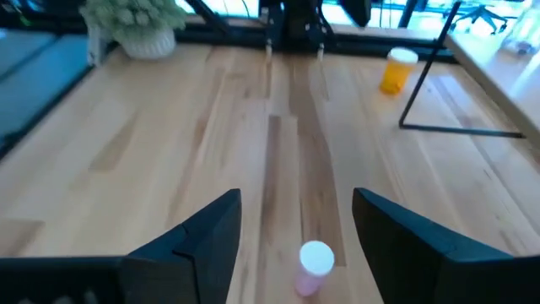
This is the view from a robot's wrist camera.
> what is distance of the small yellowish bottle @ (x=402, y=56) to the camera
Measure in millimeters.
approx. 453 mm
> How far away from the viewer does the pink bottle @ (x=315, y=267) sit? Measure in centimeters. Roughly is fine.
approx. 20 cm
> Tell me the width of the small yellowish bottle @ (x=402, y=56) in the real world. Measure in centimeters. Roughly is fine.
approx. 4 cm
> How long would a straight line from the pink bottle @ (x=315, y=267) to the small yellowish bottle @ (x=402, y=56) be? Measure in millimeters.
approx. 397 mm
